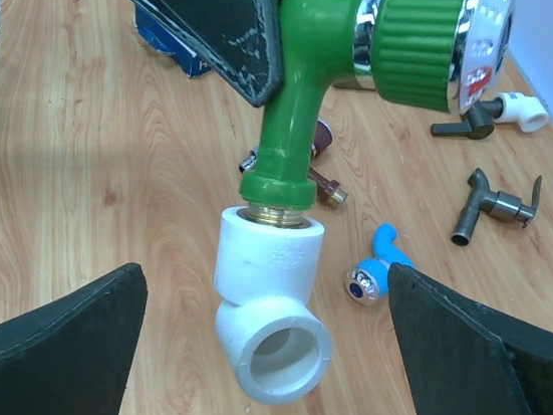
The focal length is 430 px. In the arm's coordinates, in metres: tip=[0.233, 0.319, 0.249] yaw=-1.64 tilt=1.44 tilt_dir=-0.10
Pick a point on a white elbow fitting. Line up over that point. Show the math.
White elbow fitting: pixel (273, 336)
Going straight down, the gripper lands at: (253, 277)
Offset right in the image ≈ 0.007 m
Offset up in the image ≈ -0.020 m
Image right, in the arm's axes = (cos(yaw), sin(yaw)) = (cos(-1.64), sin(-1.64)) = (-0.069, -0.998)
Image up, in the arm's axes = (-sin(yaw), cos(yaw)) = (0.998, -0.069)
Move = offset right * image right + offset up * image up = 0.007 * (-0.069, -0.998) + (-0.020) * (0.998, -0.069) = (-0.020, -0.006) m
Target = tip + move = (0.233, 0.319) + (-0.020, -0.006) = (0.213, 0.313) m
Distance to move = sqrt((-0.020)^2 + (-0.006)^2) = 0.021 m
Lined up before the move (within 0.02 m)? 0.021 >= 0.02, so no
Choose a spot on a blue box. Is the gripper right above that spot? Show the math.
Blue box: pixel (194, 71)
Going straight down, the gripper lands at: (253, 277)
Offset right in the image ≈ -0.043 m
Offset up in the image ≈ 0.360 m
Image right, in the arm's axes = (cos(yaw), sin(yaw)) = (cos(-1.64), sin(-1.64)) = (-0.069, -0.998)
Image up, in the arm's axes = (-sin(yaw), cos(yaw)) = (0.998, -0.069)
Move = offset right * image right + offset up * image up = -0.043 * (-0.069, -0.998) + 0.360 * (0.998, -0.069) = (0.362, 0.018) m
Target = tip + move = (0.233, 0.319) + (0.362, 0.018) = (0.595, 0.337) m
Distance to move = sqrt(0.362^2 + 0.018^2) = 0.362 m
Lined up (within 0.02 m)? 0.362 >= 0.02, so no
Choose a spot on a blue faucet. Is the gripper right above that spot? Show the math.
Blue faucet: pixel (364, 280)
Going straight down, the gripper lands at: (253, 277)
Offset right in the image ≈ 0.131 m
Offset up in the image ≈ 0.099 m
Image right, in the arm's axes = (cos(yaw), sin(yaw)) = (cos(-1.64), sin(-1.64)) = (-0.069, -0.998)
Image up, in the arm's axes = (-sin(yaw), cos(yaw)) = (0.998, -0.069)
Move = offset right * image right + offset up * image up = 0.131 * (-0.069, -0.998) + 0.099 * (0.998, -0.069) = (0.090, -0.138) m
Target = tip + move = (0.233, 0.319) + (0.090, -0.138) = (0.323, 0.181) m
Distance to move = sqrt(0.090^2 + (-0.138)^2) = 0.165 m
Lined up (within 0.02 m)? 0.165 >= 0.02, so no
